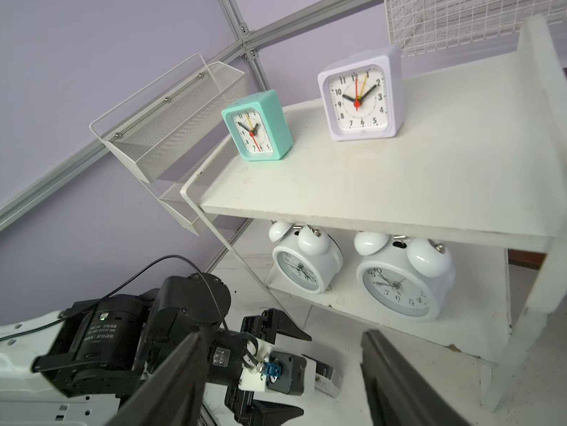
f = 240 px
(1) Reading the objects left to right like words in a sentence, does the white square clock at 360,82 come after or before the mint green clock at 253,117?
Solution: after
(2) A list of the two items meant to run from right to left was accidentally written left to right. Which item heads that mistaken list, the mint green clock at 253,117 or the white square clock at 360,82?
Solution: the mint green clock
